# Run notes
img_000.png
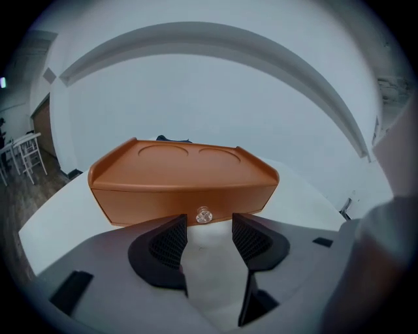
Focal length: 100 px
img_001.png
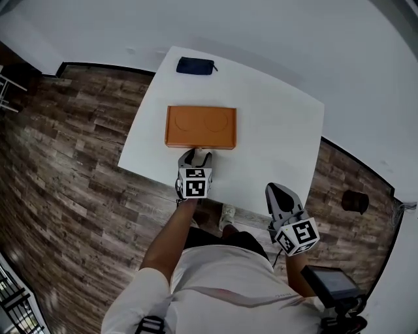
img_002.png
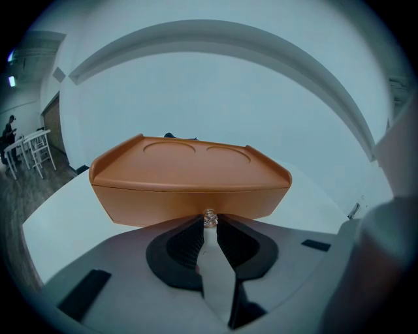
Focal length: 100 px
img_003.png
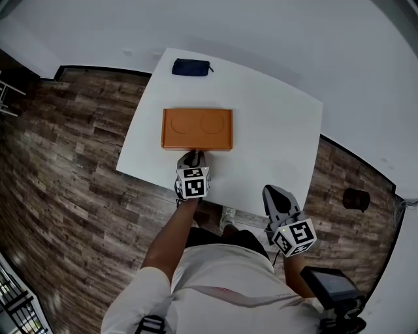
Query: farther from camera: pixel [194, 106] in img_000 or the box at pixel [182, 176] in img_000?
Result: It's pixel [194, 106] in img_000.
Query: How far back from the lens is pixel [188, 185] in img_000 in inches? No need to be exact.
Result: It's 4 inches away.
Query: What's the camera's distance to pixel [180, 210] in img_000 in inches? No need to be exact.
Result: Somewhere near 4 inches.
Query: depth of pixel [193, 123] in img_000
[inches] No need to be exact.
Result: About 26 inches.
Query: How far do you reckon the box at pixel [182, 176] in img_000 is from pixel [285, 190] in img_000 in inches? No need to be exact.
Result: It comes to 14 inches.
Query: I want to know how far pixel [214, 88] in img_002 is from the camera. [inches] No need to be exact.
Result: I'd say 21 inches.
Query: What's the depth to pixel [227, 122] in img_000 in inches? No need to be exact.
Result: I'd estimate 25 inches.
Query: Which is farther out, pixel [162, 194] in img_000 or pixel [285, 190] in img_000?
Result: Pixel [285, 190] in img_000.
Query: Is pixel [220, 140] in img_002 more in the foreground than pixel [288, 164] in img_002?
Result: no
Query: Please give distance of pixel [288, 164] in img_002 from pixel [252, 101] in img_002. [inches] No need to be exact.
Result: Around 18 inches, point to point.
